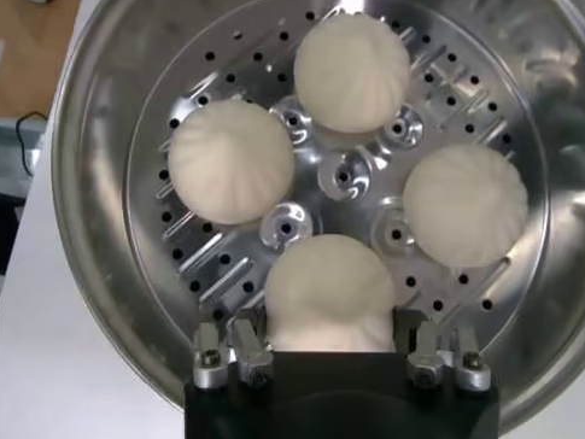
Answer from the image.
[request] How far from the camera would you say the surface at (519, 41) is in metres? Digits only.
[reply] 0.247
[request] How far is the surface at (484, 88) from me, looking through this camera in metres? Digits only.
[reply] 0.278
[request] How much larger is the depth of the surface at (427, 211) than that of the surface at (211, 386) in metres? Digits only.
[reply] 0.102
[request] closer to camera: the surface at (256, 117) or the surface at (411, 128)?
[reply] surface at (256, 117)
